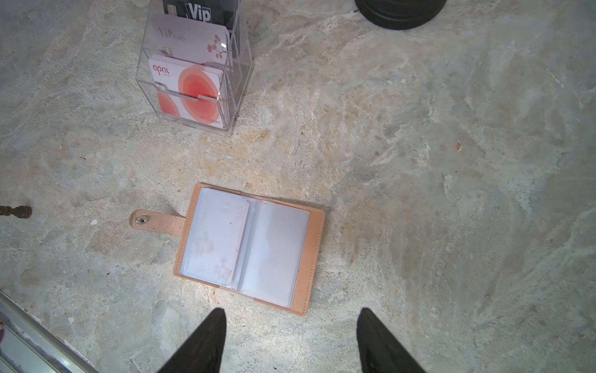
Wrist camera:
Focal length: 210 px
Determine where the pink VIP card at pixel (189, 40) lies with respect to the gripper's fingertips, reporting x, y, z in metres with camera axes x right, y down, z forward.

(-0.107, -0.208, 0.129)

